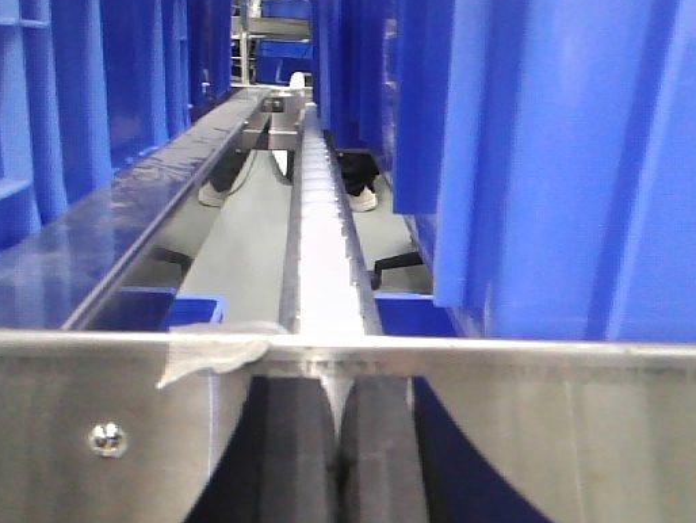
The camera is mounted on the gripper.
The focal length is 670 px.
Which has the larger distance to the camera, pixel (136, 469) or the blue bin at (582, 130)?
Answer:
blue bin at (582, 130)
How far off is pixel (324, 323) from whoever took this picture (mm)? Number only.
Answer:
200
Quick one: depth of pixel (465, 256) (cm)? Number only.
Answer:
21.6
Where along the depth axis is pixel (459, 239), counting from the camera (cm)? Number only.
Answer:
21.5
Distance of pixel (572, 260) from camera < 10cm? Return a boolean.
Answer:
false
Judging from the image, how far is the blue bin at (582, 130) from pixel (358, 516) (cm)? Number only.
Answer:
12.8
